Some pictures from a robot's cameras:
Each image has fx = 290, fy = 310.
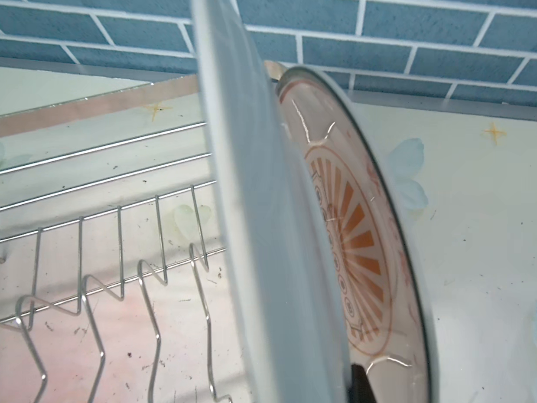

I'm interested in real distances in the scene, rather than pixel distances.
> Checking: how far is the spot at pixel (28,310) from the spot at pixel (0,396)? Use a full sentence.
Measured point to point, the spot at pixel (28,310) and the spot at pixel (0,396) are 57mm apart.
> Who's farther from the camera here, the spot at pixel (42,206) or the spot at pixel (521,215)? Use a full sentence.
Of the spot at pixel (42,206) and the spot at pixel (521,215), the more distant from the viewpoint is the spot at pixel (42,206).
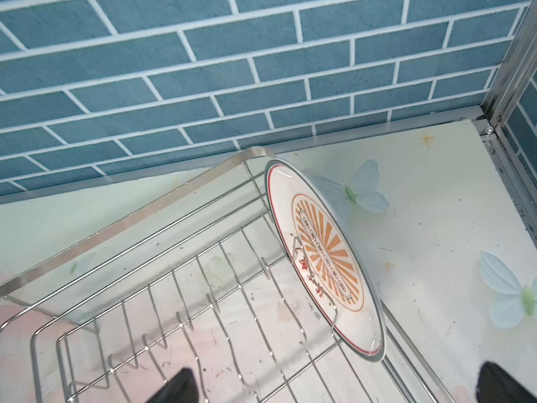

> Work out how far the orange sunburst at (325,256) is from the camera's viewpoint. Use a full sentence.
Relative to the camera, the orange sunburst at (325,256) sits at a depth of 260mm.
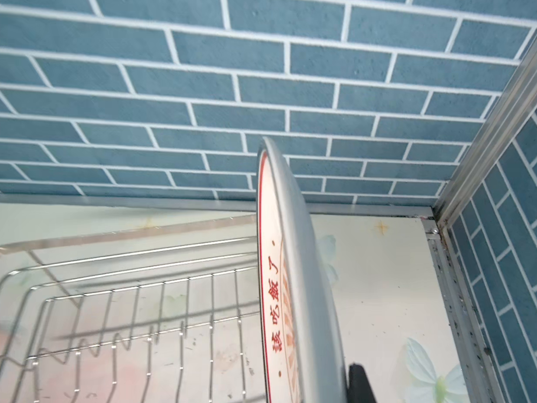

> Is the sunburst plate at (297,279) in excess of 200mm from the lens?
no
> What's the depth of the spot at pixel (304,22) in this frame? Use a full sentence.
The estimated depth of the spot at pixel (304,22) from the camera is 321mm.
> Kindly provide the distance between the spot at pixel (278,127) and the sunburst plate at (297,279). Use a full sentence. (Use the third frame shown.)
Measured point to point, the spot at pixel (278,127) and the sunburst plate at (297,279) are 373mm apart.
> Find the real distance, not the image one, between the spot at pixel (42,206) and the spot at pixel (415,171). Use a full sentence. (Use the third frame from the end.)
Taking depth into account, the spot at pixel (42,206) and the spot at pixel (415,171) are 357mm apart.
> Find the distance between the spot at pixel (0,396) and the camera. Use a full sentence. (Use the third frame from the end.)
The spot at pixel (0,396) appears at a camera distance of 257mm.
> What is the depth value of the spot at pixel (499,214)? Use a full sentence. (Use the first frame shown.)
From the lens, the spot at pixel (499,214) is about 249mm away.
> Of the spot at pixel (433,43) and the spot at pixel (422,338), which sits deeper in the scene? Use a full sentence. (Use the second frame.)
Looking at the spot at pixel (433,43) and the spot at pixel (422,338), the one further back is the spot at pixel (433,43).
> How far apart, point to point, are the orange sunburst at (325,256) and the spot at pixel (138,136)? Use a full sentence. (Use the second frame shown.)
In the real scene, the orange sunburst at (325,256) and the spot at pixel (138,136) are separated by 339mm, point to point.
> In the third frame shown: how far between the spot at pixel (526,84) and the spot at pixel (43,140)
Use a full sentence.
The spot at pixel (526,84) and the spot at pixel (43,140) are 651mm apart.
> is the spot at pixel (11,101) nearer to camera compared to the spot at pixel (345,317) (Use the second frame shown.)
no
